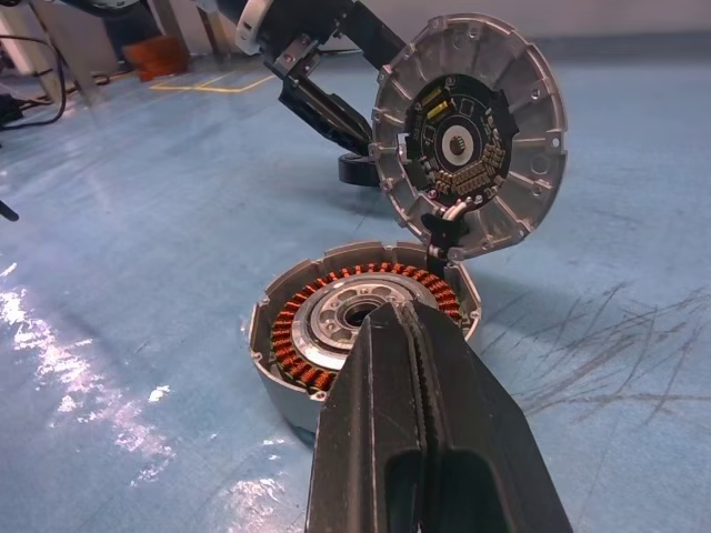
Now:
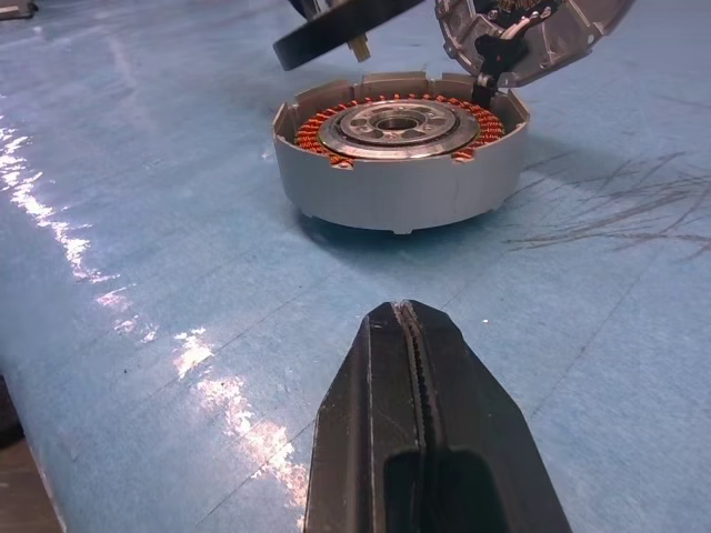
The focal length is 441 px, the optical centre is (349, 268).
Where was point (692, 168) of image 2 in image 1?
[634, 303]
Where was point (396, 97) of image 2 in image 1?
[357, 269]
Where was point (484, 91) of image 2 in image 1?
[437, 261]
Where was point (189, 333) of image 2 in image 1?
out of view
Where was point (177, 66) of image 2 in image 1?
[144, 211]
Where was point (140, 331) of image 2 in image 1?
out of view
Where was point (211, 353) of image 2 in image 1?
out of view
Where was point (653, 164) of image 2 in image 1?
[600, 302]
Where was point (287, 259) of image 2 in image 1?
[280, 469]
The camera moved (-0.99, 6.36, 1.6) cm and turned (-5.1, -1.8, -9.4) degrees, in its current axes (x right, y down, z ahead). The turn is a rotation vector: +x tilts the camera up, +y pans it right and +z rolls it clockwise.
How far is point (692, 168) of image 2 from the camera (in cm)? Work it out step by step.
Same point in image 1: (634, 303)
Lens distortion: small
Without the rotation = (634, 303) rotated by (5.1, 1.8, 9.4) degrees = (645, 312)
Parallax in y = 312 - 168 = 144 px
Pixels from centre = 312 - 268 = 44 px
Depth = (focal length × move down - pixels from centre × move ahead) / parallax = (441 × 6.36 - 44 × 1.6) / 144 = (2804.76 - 70.4) / 144 = 2734.36 / 144 = 19.0 cm
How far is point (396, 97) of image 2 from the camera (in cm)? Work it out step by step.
Same point in image 1: (357, 269)
Lens distortion: small
Without the rotation = (357, 269) rotated by (5.1, 1.8, 9.4) degrees = (374, 232)
Parallax in y = 232 - 97 = 135 px
Pixels from centre = 232 - 268 = -36 px
Depth = (focal length × move down - pixels from centre × move ahead) / parallax = (441 × 6.36 - (-36) × 1.6) / 135 = (2804.76 - (-57.6)) / 135 = 2862.36 / 135 = 21.2 cm
